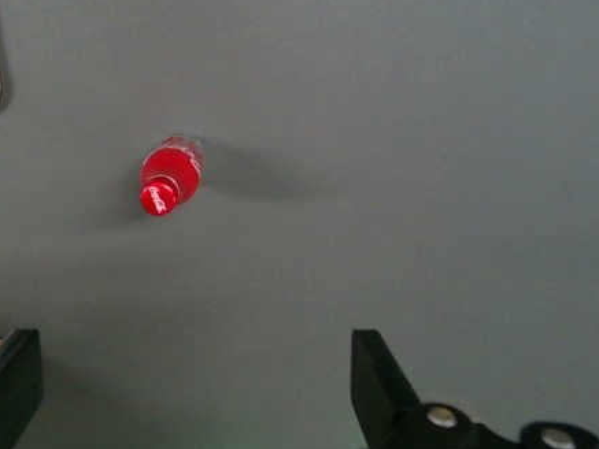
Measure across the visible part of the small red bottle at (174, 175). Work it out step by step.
Physical size ≈ 5.2 cm
Opposite edges: (140, 175), (199, 175)
Apparent size = 199 - 140 = 59 px
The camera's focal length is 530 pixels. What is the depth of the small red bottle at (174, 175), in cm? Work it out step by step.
Distance from the camera = focal length * physical size / apparent size = 530 * 5.2 / 59 = 46.7 cm
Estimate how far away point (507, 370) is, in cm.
62.4
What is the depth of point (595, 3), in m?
0.544
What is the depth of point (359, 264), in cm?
59.9
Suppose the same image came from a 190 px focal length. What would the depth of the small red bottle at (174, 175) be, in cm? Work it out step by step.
Distance from the camera = focal length * physical size / apparent size = 190 * 5.2 / 59 = 16.7 cm
